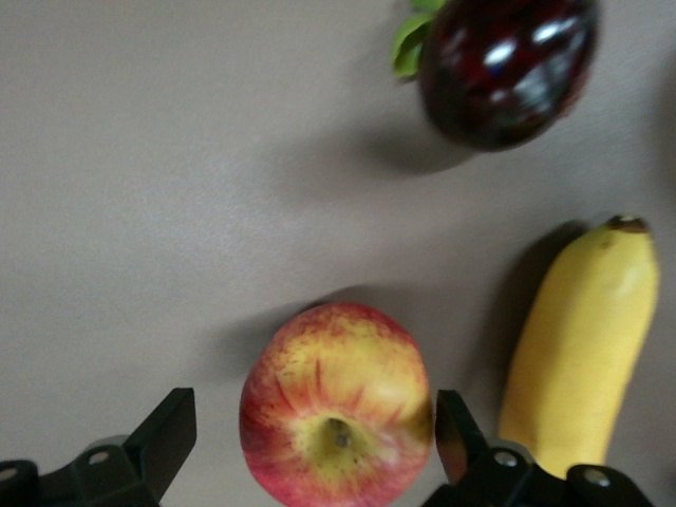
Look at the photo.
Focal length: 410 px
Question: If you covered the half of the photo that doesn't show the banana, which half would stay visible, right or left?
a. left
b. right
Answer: b

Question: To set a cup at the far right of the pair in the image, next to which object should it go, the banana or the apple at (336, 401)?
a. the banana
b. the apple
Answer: a

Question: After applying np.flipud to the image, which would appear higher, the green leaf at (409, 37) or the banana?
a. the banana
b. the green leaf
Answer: a

